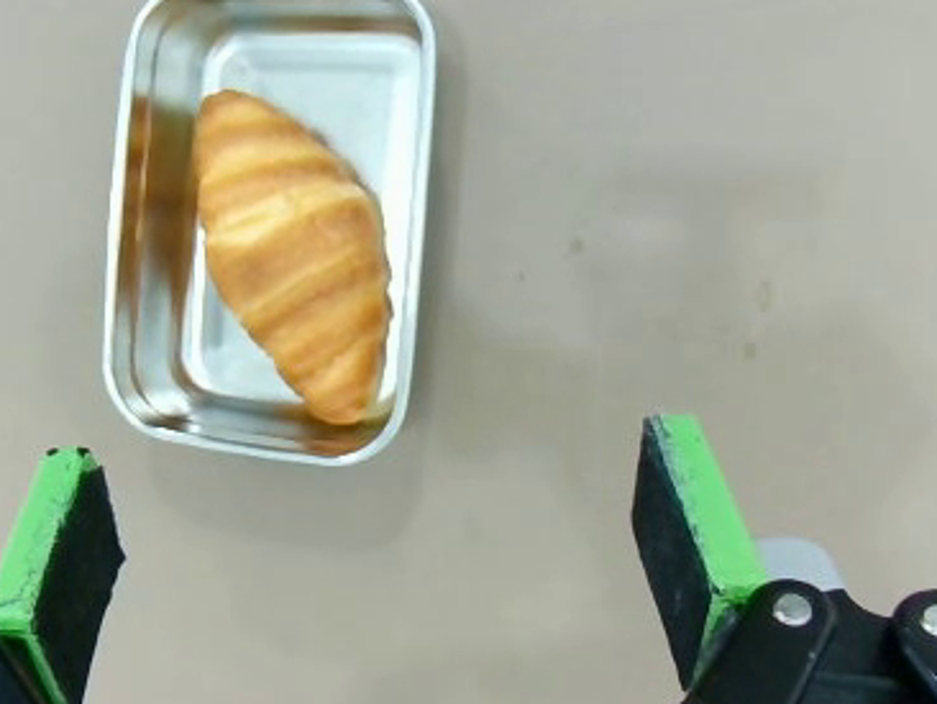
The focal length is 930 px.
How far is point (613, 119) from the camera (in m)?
0.362
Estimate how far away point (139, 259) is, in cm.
37.0
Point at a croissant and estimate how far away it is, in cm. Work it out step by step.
Location: (290, 221)
Edge pixels: (274, 109), (318, 419)
Apparent span = sqrt((318 - 274)^2 + (419 - 109)^2) = 313 px
Actual span ≈ 12.5 cm
Distance from the camera = focal length * actual span / apparent span = 930 * 12.5 / 313 = 37.1 cm
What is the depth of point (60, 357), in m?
0.433
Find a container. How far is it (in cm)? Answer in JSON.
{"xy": [336, 52], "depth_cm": 39.3}
